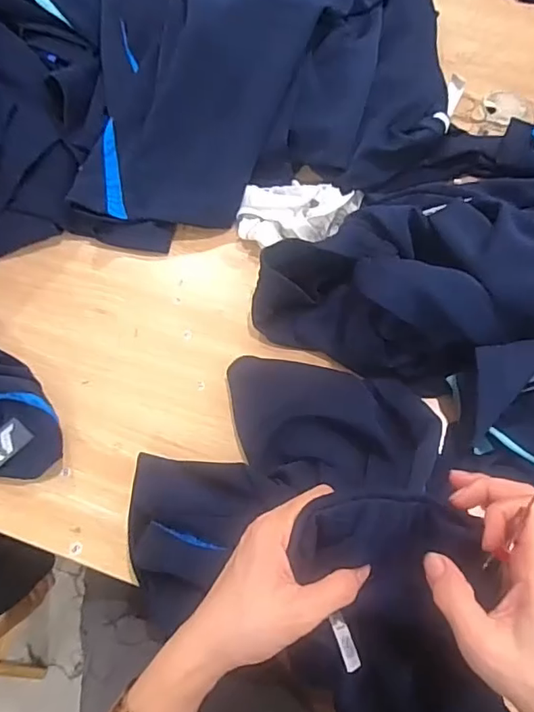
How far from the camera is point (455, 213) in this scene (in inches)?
19.90

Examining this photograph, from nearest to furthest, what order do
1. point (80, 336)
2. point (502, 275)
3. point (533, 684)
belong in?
point (533, 684) < point (502, 275) < point (80, 336)

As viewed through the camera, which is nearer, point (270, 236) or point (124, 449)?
point (124, 449)

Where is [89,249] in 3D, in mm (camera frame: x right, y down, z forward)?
(-198, -118, 650)

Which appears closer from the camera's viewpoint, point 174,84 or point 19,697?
point 174,84

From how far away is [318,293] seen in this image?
561mm

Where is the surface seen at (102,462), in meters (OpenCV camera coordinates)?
(-0.157, 0.108, 0.536)

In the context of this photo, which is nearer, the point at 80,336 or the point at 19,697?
the point at 80,336

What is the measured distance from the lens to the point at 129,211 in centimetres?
63.5

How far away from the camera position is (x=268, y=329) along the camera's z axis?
0.574 metres

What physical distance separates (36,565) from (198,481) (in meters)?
0.521

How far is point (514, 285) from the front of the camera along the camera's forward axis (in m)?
0.449

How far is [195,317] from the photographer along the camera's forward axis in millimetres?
600

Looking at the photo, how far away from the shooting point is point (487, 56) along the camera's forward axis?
72.8 cm

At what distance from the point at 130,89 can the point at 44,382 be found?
1.122ft

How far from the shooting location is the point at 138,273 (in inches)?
24.85

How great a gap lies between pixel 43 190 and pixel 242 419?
34.5 centimetres

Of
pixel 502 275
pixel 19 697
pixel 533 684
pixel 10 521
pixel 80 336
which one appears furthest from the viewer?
pixel 19 697

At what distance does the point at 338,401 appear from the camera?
1.643ft

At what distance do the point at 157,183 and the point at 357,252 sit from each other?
0.250 meters

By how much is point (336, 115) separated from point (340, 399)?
1.078 feet

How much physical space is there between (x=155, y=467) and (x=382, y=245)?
12.01 inches

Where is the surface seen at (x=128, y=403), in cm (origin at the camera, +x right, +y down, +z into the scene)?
(-13.8, 5.2, 56.2)
